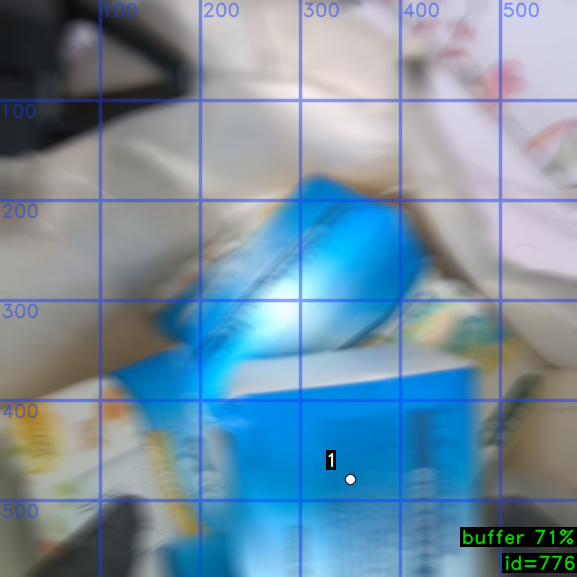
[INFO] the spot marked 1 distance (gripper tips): 3.4 centimetres
